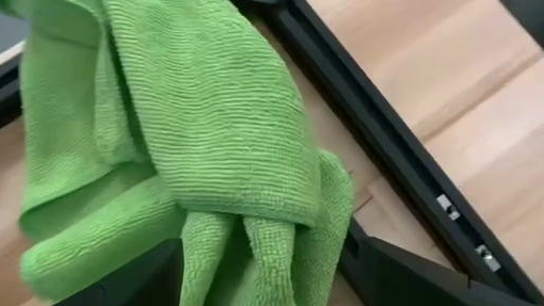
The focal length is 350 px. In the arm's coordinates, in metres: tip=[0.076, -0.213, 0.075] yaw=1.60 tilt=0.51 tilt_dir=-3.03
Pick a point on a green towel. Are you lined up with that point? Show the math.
Green towel: at (174, 154)
Spot straight below the gripper: (273, 248)
Error right in the image ≈ -0.043 m
Error up in the image ≈ 0.041 m
Image right, in the arm's axes = (cos(yaw), sin(yaw)) = (cos(1.60), sin(1.60)) = (-0.029, 1.000)
Image up, in the arm's axes = (-sin(yaw), cos(yaw)) = (-1.000, -0.029)
Move = error right × image right + error up × image up = -0.043 × (-0.029, 1.000) + 0.041 × (-1.000, -0.029) = (-0.040, -0.044) m
Goal = tip + move = (0.076, -0.213) + (-0.040, -0.044) = (0.036, -0.257) m
Distance to move = √((-0.040)² + (-0.044)²) = 0.059 m
Lined up (within 0.02 m)? 0.059 ≥ 0.02, so no
